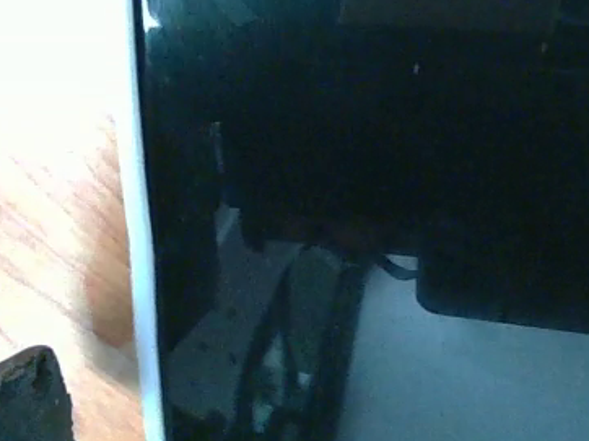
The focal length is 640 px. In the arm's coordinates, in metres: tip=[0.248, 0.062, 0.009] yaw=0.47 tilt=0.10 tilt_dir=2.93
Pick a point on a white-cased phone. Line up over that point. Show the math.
White-cased phone: at (415, 178)
Where the gripper would land: (375, 373)
Gap right in the picture ≈ 0.006 m
Gap up in the picture ≈ 0.035 m
Picture right, in the arm's axes = (cos(yaw), sin(yaw)) = (cos(0.47), sin(0.47)) = (0.892, 0.453)
Picture up, in the arm's axes = (-sin(yaw), cos(yaw)) = (-0.453, 0.892)
Move = gap right · picture right + gap up · picture up = 0.006 · (0.892, 0.453) + 0.035 · (-0.453, 0.892) = (-0.011, 0.034) m
Goal = tip + move = (0.248, 0.062) + (-0.011, 0.034) = (0.237, 0.096) m
Distance to move = √((-0.011)² + 0.034²) = 0.036 m
Lined up to begin with (within 0.02 m)? 0.036 ≥ 0.02, so no
